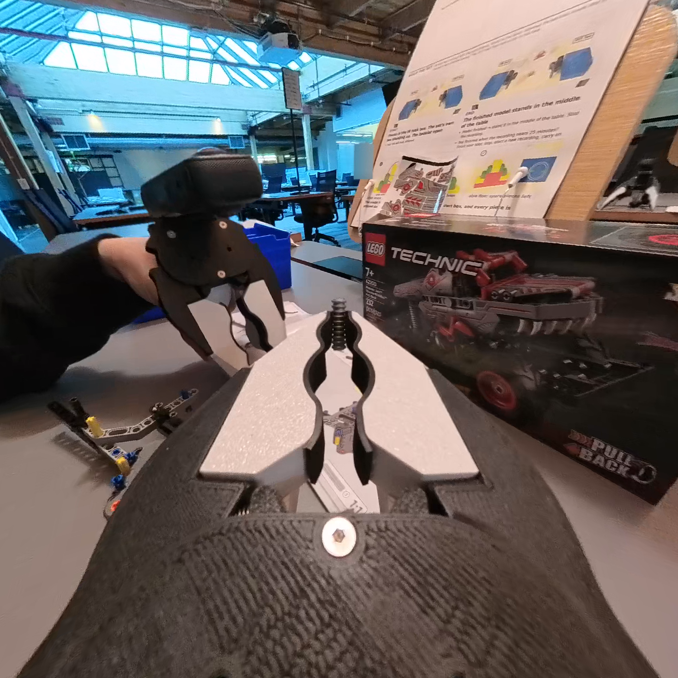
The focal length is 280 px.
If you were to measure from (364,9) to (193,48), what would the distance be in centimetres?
294.3

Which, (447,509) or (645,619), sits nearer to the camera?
(447,509)

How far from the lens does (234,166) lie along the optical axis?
0.154 m

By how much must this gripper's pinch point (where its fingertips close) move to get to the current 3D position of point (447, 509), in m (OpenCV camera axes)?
(0.022, 0.049, -0.095)

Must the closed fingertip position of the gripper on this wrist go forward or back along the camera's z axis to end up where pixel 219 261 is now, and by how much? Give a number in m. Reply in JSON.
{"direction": "forward", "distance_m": 0.074}

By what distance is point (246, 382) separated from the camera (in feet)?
0.289

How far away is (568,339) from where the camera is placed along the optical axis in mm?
175

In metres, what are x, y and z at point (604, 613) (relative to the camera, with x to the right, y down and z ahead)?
(0.042, 0.043, 0.045)

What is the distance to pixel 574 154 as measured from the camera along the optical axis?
0.263 meters

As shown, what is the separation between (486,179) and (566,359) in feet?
0.786

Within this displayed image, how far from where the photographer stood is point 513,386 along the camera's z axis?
0.215m

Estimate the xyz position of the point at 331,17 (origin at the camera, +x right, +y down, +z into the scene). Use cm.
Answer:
(-13.1, -530.5, 468.8)

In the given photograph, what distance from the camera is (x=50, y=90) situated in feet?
15.214

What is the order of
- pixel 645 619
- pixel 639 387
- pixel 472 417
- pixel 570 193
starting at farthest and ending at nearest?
pixel 570 193 > pixel 639 387 > pixel 645 619 > pixel 472 417

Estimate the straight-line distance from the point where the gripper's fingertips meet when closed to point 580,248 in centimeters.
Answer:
13.8

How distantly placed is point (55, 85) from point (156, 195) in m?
7.521

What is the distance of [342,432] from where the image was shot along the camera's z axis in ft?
0.756

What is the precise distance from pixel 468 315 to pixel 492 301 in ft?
0.075

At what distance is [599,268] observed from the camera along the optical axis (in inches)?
6.01

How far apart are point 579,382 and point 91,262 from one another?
381 mm

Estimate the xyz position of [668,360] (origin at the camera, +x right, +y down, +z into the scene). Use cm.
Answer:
(16.5, 1.1, 14.3)

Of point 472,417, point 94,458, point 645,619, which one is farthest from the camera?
point 94,458

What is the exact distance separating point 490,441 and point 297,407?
0.050m

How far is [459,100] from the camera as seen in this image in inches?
14.08

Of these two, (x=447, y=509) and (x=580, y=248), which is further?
(x=580, y=248)

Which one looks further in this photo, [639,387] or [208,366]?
[208,366]

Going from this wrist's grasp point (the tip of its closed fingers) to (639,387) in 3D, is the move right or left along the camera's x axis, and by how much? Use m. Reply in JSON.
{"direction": "right", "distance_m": 0.164}
